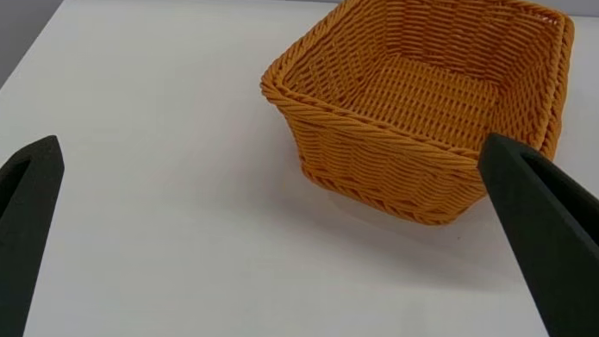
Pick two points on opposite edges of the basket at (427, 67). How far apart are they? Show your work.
True size ≈ 20.4 cm
Opposite edges: (272, 63), (559, 133)
Size in the image = √((559 − 272)² + (133 − 63)²) = 295 px
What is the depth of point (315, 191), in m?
0.44
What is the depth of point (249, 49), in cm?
60.4
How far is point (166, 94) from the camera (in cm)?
52.7
